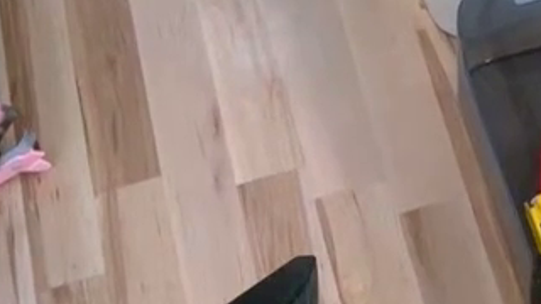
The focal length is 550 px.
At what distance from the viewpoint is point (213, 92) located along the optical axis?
367mm

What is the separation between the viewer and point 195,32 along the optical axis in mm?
382

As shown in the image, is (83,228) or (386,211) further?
(83,228)

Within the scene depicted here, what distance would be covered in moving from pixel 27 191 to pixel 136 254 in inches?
3.26

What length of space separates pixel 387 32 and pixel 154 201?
7.15 inches

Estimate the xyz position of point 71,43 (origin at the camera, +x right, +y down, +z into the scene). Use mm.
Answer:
(-128, -72, 399)

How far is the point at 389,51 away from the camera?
349 millimetres

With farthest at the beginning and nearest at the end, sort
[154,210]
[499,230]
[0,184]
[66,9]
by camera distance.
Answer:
[66,9]
[0,184]
[154,210]
[499,230]

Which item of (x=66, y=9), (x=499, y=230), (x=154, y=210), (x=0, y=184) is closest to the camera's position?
(x=499, y=230)

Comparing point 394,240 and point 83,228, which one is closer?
point 394,240

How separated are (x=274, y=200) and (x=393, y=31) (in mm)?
133

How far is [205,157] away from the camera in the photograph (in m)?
0.356

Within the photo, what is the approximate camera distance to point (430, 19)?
34.9 cm

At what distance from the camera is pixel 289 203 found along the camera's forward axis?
335 millimetres

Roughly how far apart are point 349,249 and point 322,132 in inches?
2.95

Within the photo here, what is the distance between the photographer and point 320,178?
0.336 m

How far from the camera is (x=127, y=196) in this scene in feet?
1.179

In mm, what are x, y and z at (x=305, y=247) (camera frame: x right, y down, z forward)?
(22, 57, 326)

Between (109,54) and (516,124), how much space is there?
0.268 meters

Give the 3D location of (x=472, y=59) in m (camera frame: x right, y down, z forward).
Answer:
(0.127, -0.059, 0.331)

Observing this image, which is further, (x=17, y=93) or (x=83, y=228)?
(x=17, y=93)

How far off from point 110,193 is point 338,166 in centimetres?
14.3

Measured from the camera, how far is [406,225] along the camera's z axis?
31.5 centimetres
